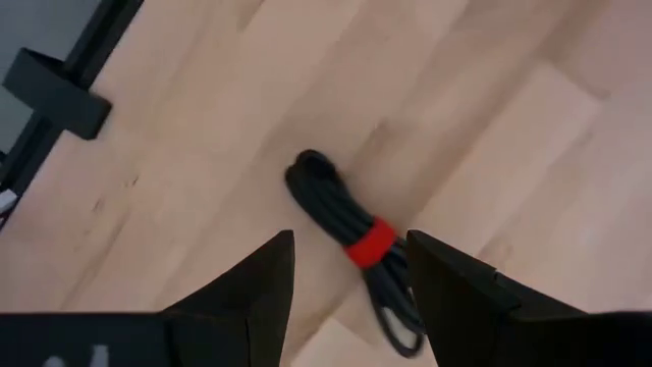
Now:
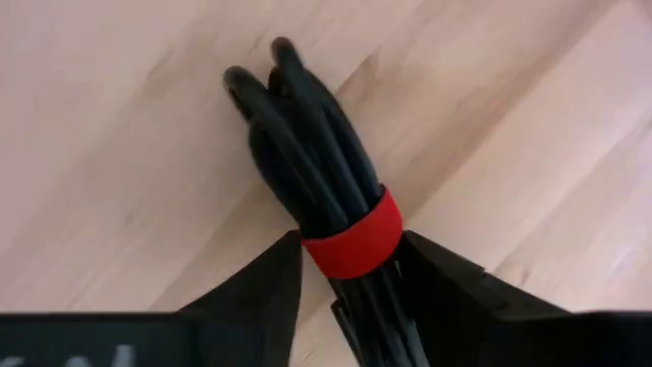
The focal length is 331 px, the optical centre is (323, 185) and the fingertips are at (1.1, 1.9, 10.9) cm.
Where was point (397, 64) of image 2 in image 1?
[400, 123]
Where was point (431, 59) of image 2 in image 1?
[421, 117]
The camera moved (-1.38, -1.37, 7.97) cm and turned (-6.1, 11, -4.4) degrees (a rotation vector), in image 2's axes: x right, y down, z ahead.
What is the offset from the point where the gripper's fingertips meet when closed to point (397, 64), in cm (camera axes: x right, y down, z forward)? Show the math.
In image 1: (400, 123)
Lens distortion: small
Without the rotation = (400, 123) rotated by (6.1, -11, 4.4) degrees = (342, 92)
Parallax in x = 342 − 397 = -55 px
Pixels from centre = 342 − 323 = 19 px
Depth = (focal length × move right − pixels from centre × move ahead) ÷ parallax = (331 × (-1.38) − 19 × 7.97) ÷ (-55) = (-456.78 − 151.43) ÷ (-55) = -608.21 ÷ (-55) = 11.1 cm
Right of the camera = (x − centre x) × depth ÷ focal length = (397 − 323) × 11.1 ÷ 331 = 2.5 cm
Down from the camera = (y − centre y) × depth ÷ focal length = (64 − 185) × 11.1 ÷ 331 = -4.1 cm
Offset = (right, down, depth) − fingertips = (2.5, -4.1, 11.1) − (1.1, 1.9, 10.9) = (1.4, -6.0, 0.2) cm
Would the fingertips close on that exact spot? no
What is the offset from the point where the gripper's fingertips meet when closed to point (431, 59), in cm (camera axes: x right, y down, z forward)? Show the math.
In image 1: (421, 117)
Lens distortion: small
Without the rotation = (421, 117) rotated by (6.1, -11, 4.4) degrees = (363, 88)
Parallax in x = 363 − 431 = -68 px
Pixels from centre = 363 − 323 = 40 px
Depth = (focal length × move right − pixels from centre × move ahead) ÷ parallax = (331 × (-1.38) − 40 × 7.97) ÷ (-68) = (-456.78 − 318.8) ÷ (-68) = -775.58 ÷ (-68) = 11.4 cm
Right of the camera = (x − centre x) × depth ÷ focal length = (431 − 323) × 11.4 ÷ 331 = 3.7 cm
Down from the camera = (y − centre y) × depth ÷ focal length = (59 − 185) × 11.4 ÷ 331 = -4.3 cm
Offset = (right, down, depth) − fingertips = (3.7, -4.3, 11.4) − (1.1, 1.9, 10.9) = (2.6, -6.2, 0.5) cm
Would the fingertips close on that exact spot? no
